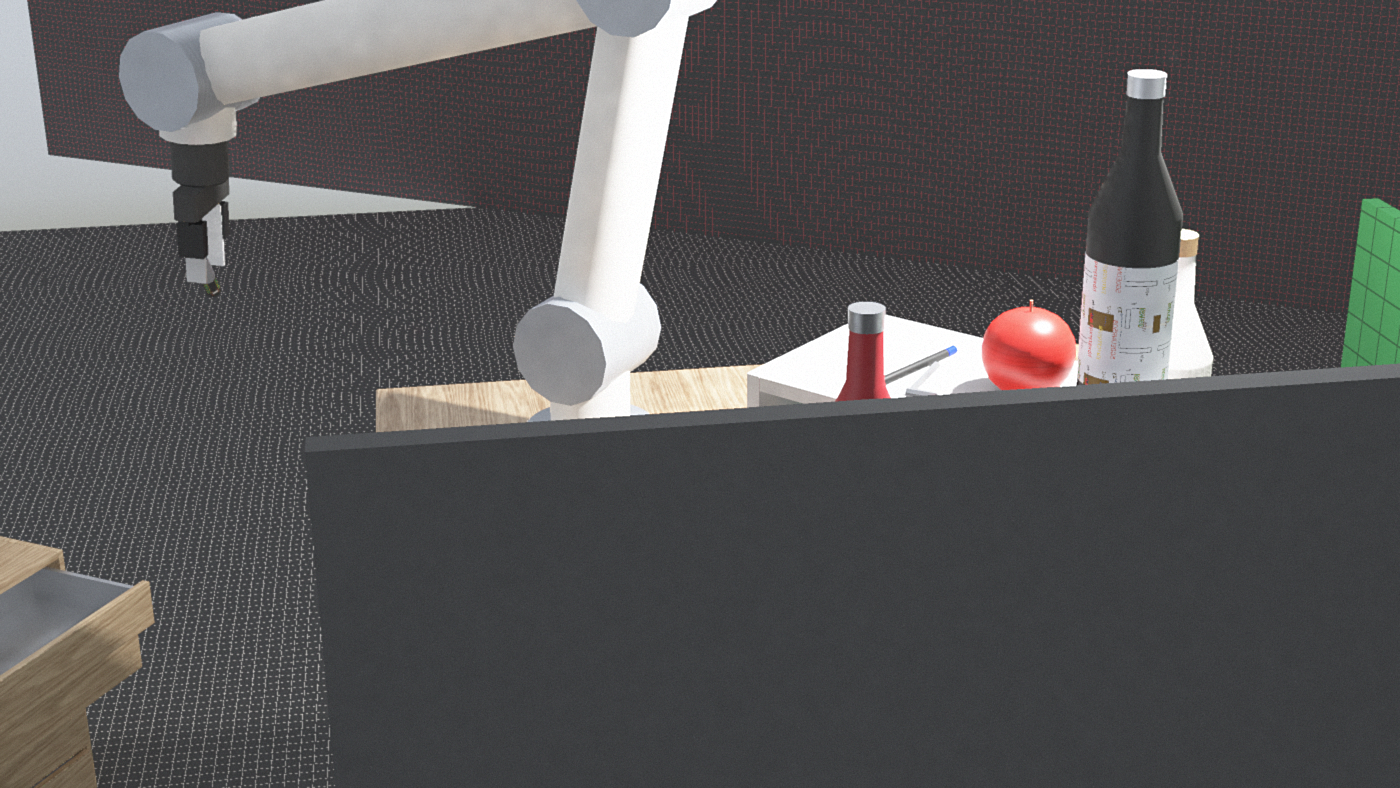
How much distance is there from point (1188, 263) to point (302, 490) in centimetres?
276.8

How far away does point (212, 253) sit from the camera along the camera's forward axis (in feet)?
7.160

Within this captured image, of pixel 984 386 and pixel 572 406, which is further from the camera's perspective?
pixel 572 406

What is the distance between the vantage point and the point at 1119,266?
154.8cm

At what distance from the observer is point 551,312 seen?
1.896m

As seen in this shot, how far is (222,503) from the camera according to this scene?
406.8cm

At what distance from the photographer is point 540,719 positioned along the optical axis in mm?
1059

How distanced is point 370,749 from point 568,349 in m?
0.888

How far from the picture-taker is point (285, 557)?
383.0 cm

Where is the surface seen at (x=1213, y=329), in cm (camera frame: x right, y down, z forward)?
(135.6, -17.0, 502.9)

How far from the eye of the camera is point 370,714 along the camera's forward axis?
104.0 cm

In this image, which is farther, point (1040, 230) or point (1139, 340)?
point (1040, 230)

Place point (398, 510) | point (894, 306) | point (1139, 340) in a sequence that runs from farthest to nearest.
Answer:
1. point (894, 306)
2. point (1139, 340)
3. point (398, 510)

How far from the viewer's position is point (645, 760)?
107.9 centimetres

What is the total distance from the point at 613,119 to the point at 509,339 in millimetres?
3212

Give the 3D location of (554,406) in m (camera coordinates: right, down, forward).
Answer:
(-0.150, 0.013, 1.964)

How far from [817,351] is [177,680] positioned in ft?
6.489
